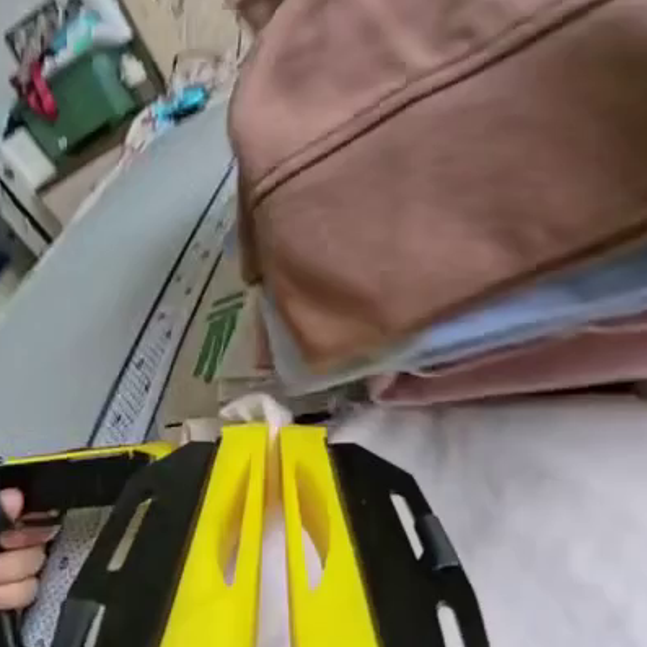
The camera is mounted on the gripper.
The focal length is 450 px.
please estimate depth for the spot at column 39, row 447
Answer in meters. Number only. -> 0.50
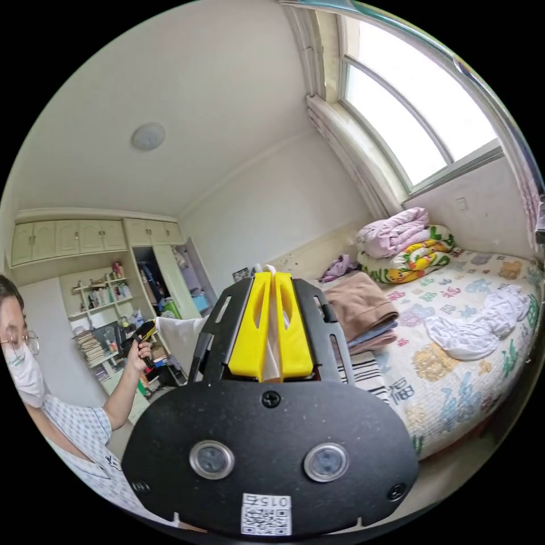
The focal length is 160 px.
please estimate depth for the spot at column 285, row 201
Answer in meters. Number only. -> 2.99
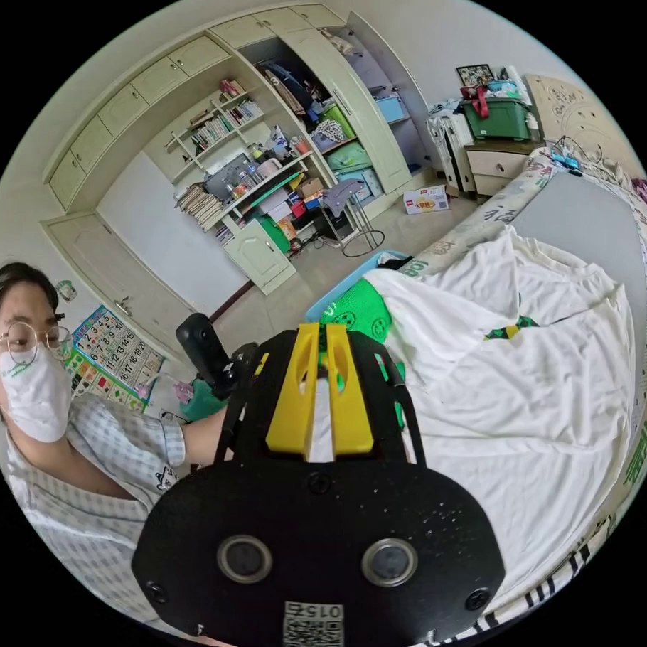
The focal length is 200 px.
please estimate depth for the spot at column 152, row 276
Answer in meters. Number only. -> 2.09
